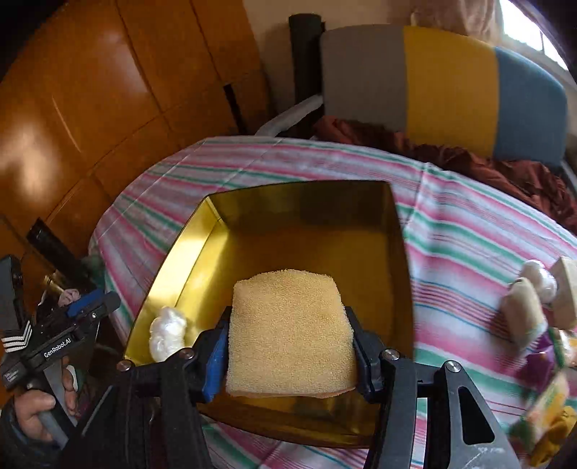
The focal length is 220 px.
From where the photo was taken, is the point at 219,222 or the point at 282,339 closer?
the point at 282,339

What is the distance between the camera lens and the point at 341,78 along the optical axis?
2.313ft

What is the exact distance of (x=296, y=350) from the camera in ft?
0.277

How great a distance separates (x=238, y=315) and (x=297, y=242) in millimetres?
197

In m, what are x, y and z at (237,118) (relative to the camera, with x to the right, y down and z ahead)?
(-0.284, -0.755, 1.065)

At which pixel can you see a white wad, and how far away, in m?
(168,334), 0.203 m

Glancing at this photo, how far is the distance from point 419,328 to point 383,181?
0.176m

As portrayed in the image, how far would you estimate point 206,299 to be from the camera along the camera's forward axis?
0.266m

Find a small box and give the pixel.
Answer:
(566, 289)

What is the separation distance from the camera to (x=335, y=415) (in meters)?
0.151

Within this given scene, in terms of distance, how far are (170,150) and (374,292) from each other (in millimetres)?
998

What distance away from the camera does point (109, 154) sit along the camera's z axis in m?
0.587

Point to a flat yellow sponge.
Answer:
(289,325)

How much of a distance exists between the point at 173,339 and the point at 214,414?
0.330 ft

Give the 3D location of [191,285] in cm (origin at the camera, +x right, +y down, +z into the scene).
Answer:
(-13.2, 4.5, 28.4)

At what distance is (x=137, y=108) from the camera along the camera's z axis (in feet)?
1.980

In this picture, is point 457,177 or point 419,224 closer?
point 419,224

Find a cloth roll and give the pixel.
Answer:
(523, 310)

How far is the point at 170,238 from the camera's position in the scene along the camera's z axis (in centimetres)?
37.0

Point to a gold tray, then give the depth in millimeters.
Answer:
[216, 231], 342 millimeters

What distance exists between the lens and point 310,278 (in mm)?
119

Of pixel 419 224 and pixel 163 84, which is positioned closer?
pixel 419 224
